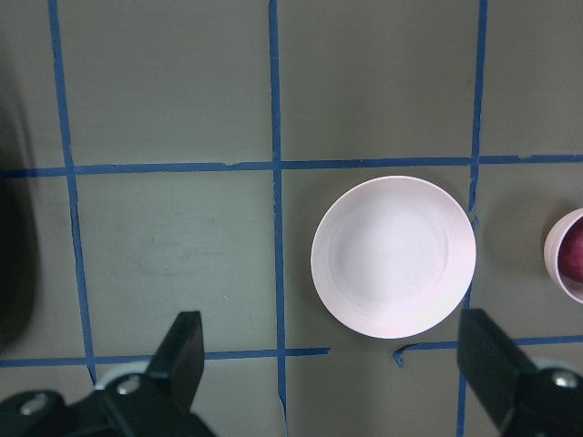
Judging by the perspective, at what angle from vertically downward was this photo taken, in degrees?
~10 degrees.
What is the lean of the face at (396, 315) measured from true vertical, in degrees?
~63 degrees.
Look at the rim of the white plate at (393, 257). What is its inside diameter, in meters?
~0.186 m.
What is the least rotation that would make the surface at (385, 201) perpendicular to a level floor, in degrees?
~73 degrees.
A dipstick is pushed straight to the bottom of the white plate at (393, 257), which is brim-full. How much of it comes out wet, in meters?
~0.022 m.
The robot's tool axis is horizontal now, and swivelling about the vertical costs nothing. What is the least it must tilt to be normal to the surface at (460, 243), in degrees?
~48 degrees.
